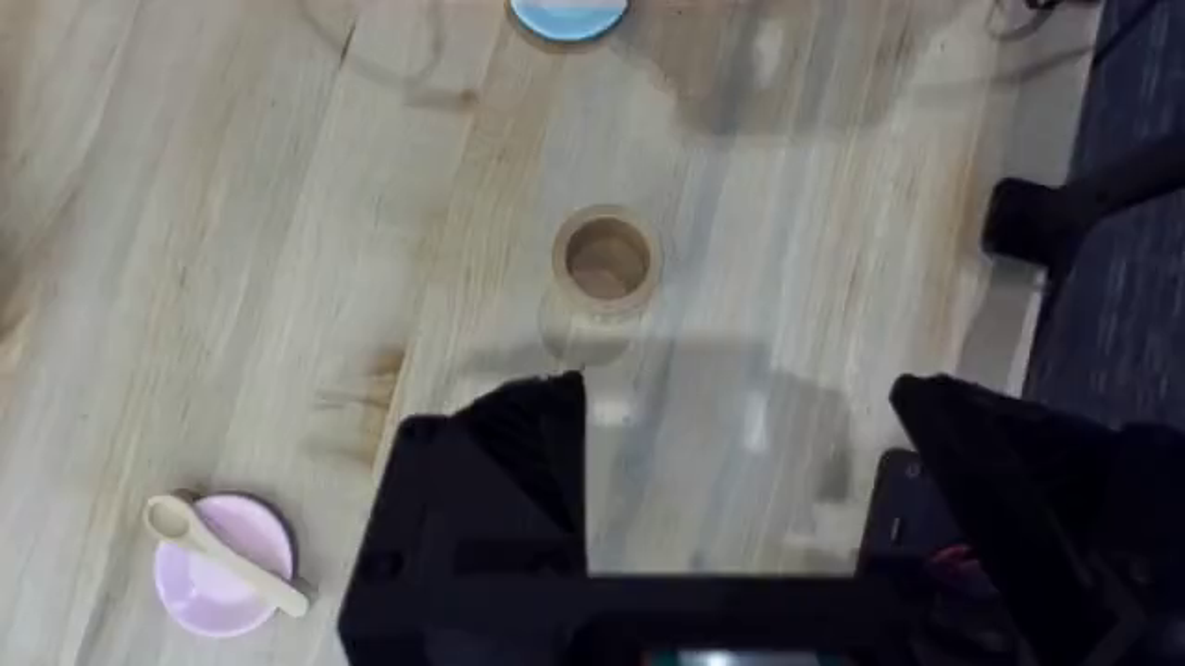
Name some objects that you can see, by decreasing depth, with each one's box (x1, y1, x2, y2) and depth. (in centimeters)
- pink bowl: [154, 494, 294, 638], 38.6 cm
- wooden spoon: [143, 494, 309, 618], 38.0 cm

